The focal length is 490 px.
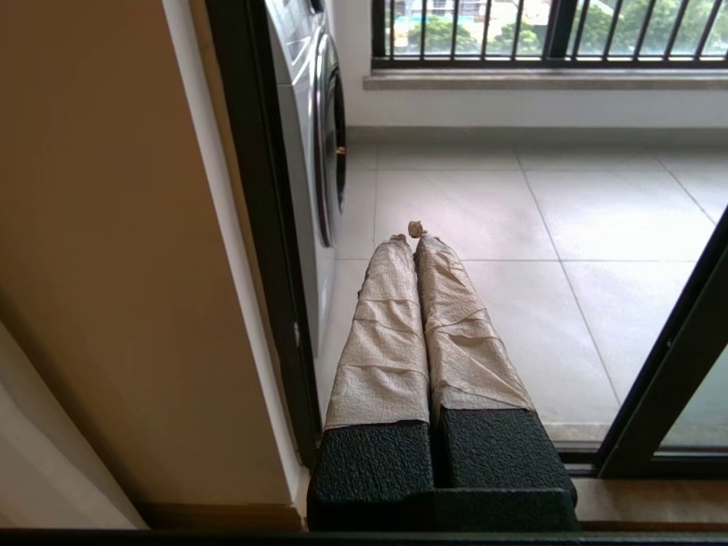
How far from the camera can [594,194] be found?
5.919 ft

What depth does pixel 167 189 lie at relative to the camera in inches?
19.64

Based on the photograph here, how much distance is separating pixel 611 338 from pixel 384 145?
3.989 ft

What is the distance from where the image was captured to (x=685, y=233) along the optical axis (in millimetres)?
1629

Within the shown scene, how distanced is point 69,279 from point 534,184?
1.655 meters

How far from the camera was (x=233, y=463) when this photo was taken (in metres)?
0.822

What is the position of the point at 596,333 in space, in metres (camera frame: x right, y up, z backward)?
(0.633, -0.164, -1.325)

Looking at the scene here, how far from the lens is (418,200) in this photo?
1.812 meters

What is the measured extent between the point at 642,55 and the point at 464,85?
0.747 metres

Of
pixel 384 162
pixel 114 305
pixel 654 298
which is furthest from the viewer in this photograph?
pixel 384 162

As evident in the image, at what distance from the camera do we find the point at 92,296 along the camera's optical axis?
604 mm

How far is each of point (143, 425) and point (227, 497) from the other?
235 millimetres

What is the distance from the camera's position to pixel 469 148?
2.050m

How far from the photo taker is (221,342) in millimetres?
638

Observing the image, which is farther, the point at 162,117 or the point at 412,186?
the point at 412,186

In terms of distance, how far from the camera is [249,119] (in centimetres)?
53.4

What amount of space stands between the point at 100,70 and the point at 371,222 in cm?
133.6

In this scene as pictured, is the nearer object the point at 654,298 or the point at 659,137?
the point at 654,298

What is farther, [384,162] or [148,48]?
[384,162]

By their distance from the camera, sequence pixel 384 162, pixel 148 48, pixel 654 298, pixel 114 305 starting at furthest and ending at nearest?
pixel 384 162, pixel 654 298, pixel 114 305, pixel 148 48

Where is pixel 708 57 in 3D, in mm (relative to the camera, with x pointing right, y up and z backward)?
(1416, 886, -1996)

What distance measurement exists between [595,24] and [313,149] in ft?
5.407

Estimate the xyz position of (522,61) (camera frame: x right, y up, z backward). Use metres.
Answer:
(0.675, 0.901, -2.091)
